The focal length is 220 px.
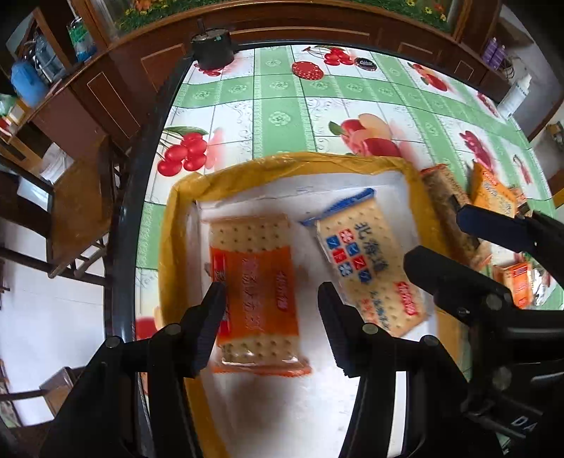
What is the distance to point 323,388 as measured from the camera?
12.8cm

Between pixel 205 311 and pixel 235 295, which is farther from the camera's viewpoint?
pixel 235 295

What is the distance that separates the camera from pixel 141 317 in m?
0.138

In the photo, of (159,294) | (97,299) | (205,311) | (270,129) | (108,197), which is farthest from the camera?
(97,299)

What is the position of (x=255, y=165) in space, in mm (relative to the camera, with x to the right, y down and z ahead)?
(-11, -43, 139)

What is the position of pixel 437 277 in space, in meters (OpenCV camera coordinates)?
(0.061, 0.017, 0.062)

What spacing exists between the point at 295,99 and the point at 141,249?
0.223m

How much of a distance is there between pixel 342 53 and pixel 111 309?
45.2 cm

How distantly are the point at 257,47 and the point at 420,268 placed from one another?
382 mm

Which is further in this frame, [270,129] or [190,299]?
[270,129]

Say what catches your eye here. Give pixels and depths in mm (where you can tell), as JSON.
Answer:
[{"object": "orange-wrapped rectangular cracker packet", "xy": [255, 292], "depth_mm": 132}, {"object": "white floor", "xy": [50, 317]}, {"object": "blue-edged cream cracker packet", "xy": [366, 261], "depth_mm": 136}]

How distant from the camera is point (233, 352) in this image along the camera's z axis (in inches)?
4.81

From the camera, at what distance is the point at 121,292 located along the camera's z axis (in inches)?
5.66

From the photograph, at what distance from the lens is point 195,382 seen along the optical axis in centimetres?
10.9

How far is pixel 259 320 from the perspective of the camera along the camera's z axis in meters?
0.127

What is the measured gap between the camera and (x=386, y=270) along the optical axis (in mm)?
134

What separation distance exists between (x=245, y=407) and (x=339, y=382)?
0.245 feet

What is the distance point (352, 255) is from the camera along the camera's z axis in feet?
0.452
